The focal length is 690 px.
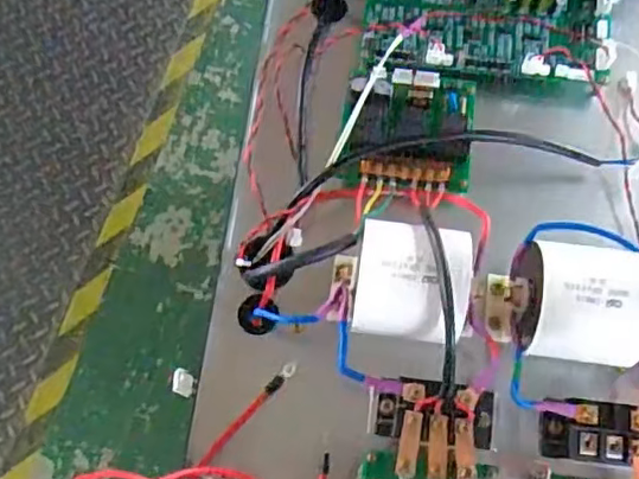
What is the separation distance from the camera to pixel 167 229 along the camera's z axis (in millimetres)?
1249

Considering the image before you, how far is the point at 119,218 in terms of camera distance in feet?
4.100

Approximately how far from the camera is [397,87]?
1.715 feet

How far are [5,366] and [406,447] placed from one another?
3.048 feet

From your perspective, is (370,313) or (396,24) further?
(396,24)

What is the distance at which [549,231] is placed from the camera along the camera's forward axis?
0.479 meters

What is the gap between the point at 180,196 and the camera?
126.9 cm

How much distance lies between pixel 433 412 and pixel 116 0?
47.95 inches

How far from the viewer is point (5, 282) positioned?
1209mm

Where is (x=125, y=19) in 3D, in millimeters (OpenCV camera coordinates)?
(-388, -439, 1383)

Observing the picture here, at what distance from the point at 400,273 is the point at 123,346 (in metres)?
0.847

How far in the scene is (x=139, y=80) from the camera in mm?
1336

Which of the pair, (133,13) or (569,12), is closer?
(569,12)

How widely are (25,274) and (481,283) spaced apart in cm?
93.8

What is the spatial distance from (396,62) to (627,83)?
0.614 feet

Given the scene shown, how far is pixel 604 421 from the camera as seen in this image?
1.484ft

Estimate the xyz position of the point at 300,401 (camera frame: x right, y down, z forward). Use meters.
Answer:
(-0.016, 0.137, 0.580)

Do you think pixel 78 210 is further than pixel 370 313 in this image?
Yes

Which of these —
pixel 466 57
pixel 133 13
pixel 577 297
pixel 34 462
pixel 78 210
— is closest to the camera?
pixel 577 297

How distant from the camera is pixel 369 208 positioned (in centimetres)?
50.9

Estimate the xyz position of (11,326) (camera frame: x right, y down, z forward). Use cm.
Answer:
(-53.1, 15.0, 118.7)

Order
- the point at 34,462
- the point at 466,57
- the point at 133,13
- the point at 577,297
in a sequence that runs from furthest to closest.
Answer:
the point at 133,13 > the point at 34,462 > the point at 466,57 > the point at 577,297

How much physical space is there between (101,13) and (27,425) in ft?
2.628
